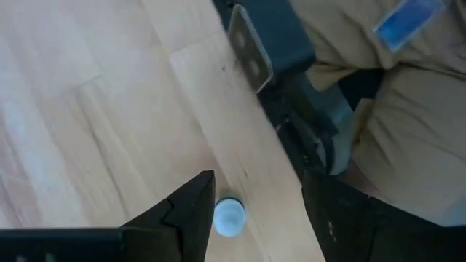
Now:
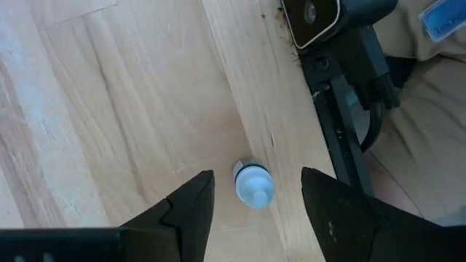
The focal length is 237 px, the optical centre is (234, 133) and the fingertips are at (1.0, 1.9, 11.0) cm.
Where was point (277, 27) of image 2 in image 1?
[235, 76]
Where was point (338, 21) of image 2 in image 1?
[273, 76]
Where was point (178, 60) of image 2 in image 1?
[155, 114]
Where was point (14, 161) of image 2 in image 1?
[21, 219]
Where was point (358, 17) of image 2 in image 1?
[286, 71]
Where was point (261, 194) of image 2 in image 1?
[233, 224]
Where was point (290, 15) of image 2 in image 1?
[243, 68]
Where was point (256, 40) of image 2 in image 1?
[220, 89]
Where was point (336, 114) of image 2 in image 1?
[299, 142]
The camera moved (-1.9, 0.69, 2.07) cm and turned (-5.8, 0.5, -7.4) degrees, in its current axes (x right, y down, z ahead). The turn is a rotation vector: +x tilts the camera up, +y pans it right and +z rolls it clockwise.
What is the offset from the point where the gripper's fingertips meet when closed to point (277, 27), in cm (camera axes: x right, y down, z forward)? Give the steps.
Same point in image 1: (235, 76)
Lens distortion: small
Corrected for the turn = (235, 76) rotated by (5.8, -0.5, 7.4) degrees = (242, 50)
Disparity in x = 242 − 277 = -35 px
Pixels from centre = 242 − 234 = 8 px
Depth = (focal length × move right − pixels from centre × move ahead) ÷ disparity = (237 × (-1.9) − 8 × 2.07) ÷ (-35) = (-450.3 − 16.56) ÷ (-35) = -466.86 ÷ (-35) = 13.3 cm
Right of the camera = (x − centre x) × depth ÷ focal length = (277 − 234) × 13.3 ÷ 237 = 2.4 cm
Down from the camera = (y − centre y) × depth ÷ focal length = (27 − 133) × 13.3 ÷ 237 = -5.9 cm
From the fingertips = (right, down, depth) − fingertips = (2.4, -5.9, 13.3) − (1.0, 1.9, 11.0) = (1.4, -7.8, 2.3) cm
Between the fingers? no
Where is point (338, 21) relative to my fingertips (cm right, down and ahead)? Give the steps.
Same point in image 1: (273, 76)
Lens distortion: small
Corrected for the turn = (273, 76) rotated by (5.8, -0.5, 7.4) degrees = (281, 56)
Disparity in x = 281 − 338 = -57 px
Pixels from centre = 281 − 234 = 47 px
Depth = (focal length × move right − pixels from centre × move ahead) ÷ disparity = (237 × (-1.9) − 47 × 2.07) ÷ (-57) = (-450.3 − 97.29) ÷ (-57) = -547.59 ÷ (-57) = 9.6 cm
Right of the camera = (x − centre x) × depth ÷ focal length = (338 − 234) × 9.6 ÷ 237 = 4.2 cm
Down from the camera = (y − centre y) × depth ÷ focal length = (21 − 133) × 9.6 ÷ 237 = -4.5 cm
From the fingertips = (right, down, depth) − fingertips = (4.2, -4.5, 9.6) − (1.0, 1.9, 11.0) = (3.2, -6.4, -1.4) cm
Between the fingers? no
